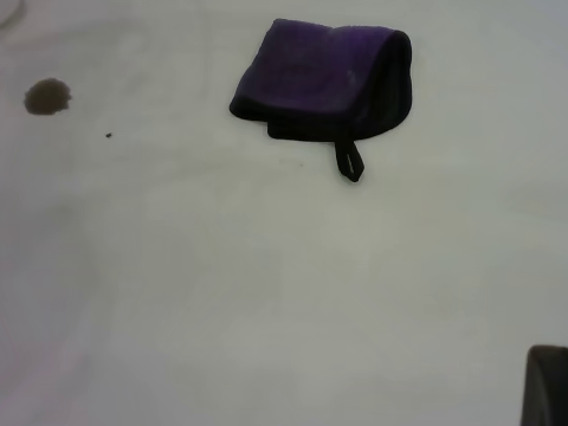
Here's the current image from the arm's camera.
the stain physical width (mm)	36
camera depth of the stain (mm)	584
